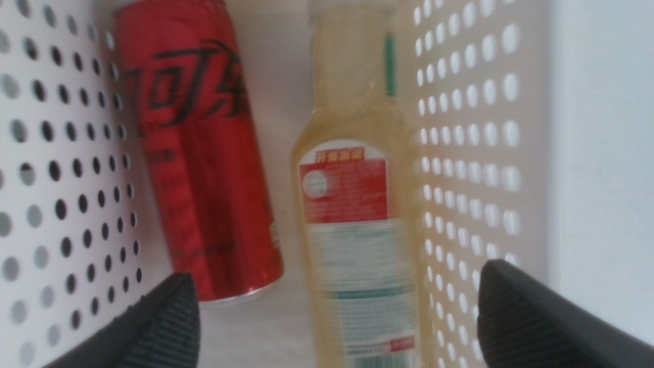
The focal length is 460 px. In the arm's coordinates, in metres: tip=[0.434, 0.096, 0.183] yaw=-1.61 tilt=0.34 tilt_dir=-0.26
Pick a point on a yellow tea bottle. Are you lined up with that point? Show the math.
Yellow tea bottle: at (357, 204)
Where the gripper would land: (324, 247)
Gap right in the image: about 0.015 m
Gap up in the image: about 0.019 m
Image right, in the arm's axes = (cos(yaw), sin(yaw)) = (cos(-1.61), sin(-1.61)) = (-0.039, -0.999)
Image up, in the arm's axes = (-sin(yaw), cos(yaw)) = (0.999, -0.039)
Move = gap right * image right + gap up * image up = 0.015 * (-0.039, -0.999) + 0.019 * (0.999, -0.039) = (0.018, -0.016) m
New position = tip + move = (0.434, 0.096) + (0.018, -0.016) = (0.452, 0.080) m
Distance to move = sqrt(0.018^2 + (-0.016)^2) = 0.024 m
Lined up (within 0.02 m)? 0.024 >= 0.02, so no
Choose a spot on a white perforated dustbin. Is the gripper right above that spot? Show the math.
White perforated dustbin: at (470, 143)
Where the gripper would land: (324, 247)
Gap right in the image: about 0.064 m
Gap up in the image: about 0.044 m
Image right, in the arm's axes = (cos(yaw), sin(yaw)) = (cos(-1.61), sin(-1.61)) = (-0.039, -0.999)
Image up, in the arm's axes = (-sin(yaw), cos(yaw)) = (0.999, -0.039)
Move = gap right * image right + gap up * image up = 0.064 * (-0.039, -0.999) + 0.044 * (0.999, -0.039) = (0.041, -0.066) m
New position = tip + move = (0.434, 0.096) + (0.041, -0.066) = (0.475, 0.030) m
Distance to move = sqrt(0.041^2 + (-0.066)^2) = 0.078 m
Lined up (within 0.02 m)? 0.078 >= 0.02, so no
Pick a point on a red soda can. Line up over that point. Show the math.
Red soda can: at (194, 153)
Where the gripper would land: (324, 247)
Gap right in the image: about -0.058 m
Gap up in the image: about 0.044 m
Image right, in the arm's axes = (cos(yaw), sin(yaw)) = (cos(-1.61), sin(-1.61)) = (-0.039, -0.999)
Image up, in the arm's axes = (-sin(yaw), cos(yaw)) = (0.999, -0.039)
Move = gap right * image right + gap up * image up = -0.058 * (-0.039, -0.999) + 0.044 * (0.999, -0.039) = (0.046, 0.056) m
New position = tip + move = (0.434, 0.096) + (0.046, 0.056) = (0.480, 0.152) m
Distance to move = sqrt(0.046^2 + 0.056^2) = 0.072 m
Lined up before the move (within 0.02 m)? 0.072 >= 0.02, so no
